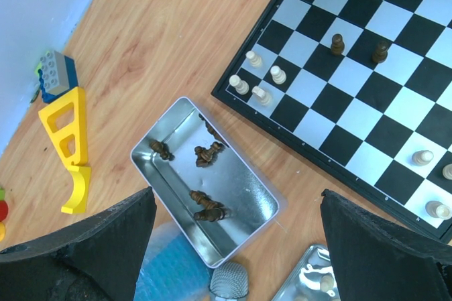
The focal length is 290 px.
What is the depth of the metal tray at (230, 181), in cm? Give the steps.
True size ~ 19.7 cm
Opposite edges: (151, 127), (251, 237)
Size in the image = sqrt((251 - 151)**2 + (237 - 127)**2) = 149 px
Distance from the camera = focal length * true size / size in the image = 290 * 19.7 / 149 = 38.3 cm
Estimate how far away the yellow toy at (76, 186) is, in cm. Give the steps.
True size ~ 7.5 cm
Opposite edges: (73, 213), (79, 166)
Size in the image = sqrt((79 - 73)**2 + (213 - 166)**2) = 47 px
Distance from the camera = focal length * true size / size in the image = 290 * 7.5 / 47 = 46.3 cm
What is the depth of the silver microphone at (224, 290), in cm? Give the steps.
True size ~ 4.4 cm
Opposite edges: (210, 290), (247, 290)
Size in the image = 247 - 210 = 37 px
Distance from the camera = focal length * true size / size in the image = 290 * 4.4 / 37 = 34.5 cm
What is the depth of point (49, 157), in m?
0.507
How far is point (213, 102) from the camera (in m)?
0.408
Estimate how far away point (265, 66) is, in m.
0.364
